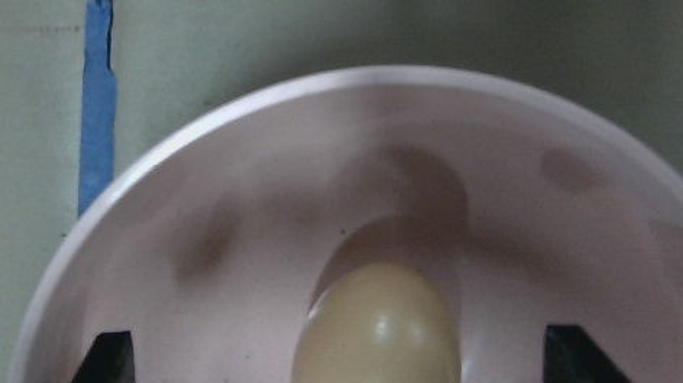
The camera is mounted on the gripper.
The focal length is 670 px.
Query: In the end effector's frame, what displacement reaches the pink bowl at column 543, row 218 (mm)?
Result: To land the fingertips on the pink bowl, translate the gripper 52 mm to the right, 29 mm up and 10 mm forward.
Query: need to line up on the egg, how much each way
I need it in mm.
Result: Aiming the tool tip at the egg without moving forward requires 10 mm to the right and 8 mm down.
